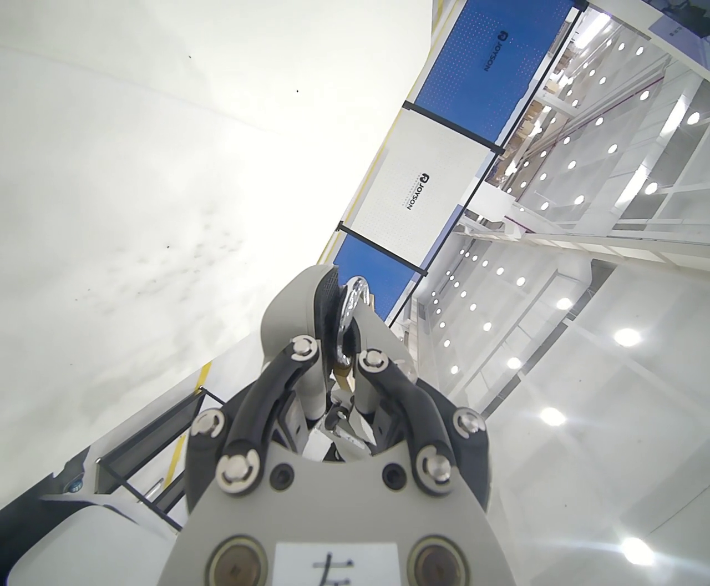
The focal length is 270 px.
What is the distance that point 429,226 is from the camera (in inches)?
105.14

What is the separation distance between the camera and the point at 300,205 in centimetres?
35.8

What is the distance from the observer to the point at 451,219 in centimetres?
261.4

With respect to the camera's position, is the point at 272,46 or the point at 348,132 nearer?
the point at 272,46

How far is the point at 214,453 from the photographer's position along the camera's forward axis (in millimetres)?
68

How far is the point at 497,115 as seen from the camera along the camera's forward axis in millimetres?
2256

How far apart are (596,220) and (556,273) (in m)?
1.270

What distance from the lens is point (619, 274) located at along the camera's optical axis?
13.703 ft

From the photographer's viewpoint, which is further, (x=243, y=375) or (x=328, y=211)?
(x=243, y=375)

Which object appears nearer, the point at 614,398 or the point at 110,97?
the point at 110,97

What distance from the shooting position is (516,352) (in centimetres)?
549.4

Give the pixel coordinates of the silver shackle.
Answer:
(353, 297)

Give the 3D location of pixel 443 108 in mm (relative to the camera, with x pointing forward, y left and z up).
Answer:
(2366, -901, 1697)

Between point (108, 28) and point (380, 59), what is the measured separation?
12.57 inches

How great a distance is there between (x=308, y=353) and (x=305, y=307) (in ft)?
0.072

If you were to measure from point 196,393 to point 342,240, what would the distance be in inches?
79.37

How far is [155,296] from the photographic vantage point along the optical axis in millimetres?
208

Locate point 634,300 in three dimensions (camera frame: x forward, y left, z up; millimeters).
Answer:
(3778, -4461, -111)
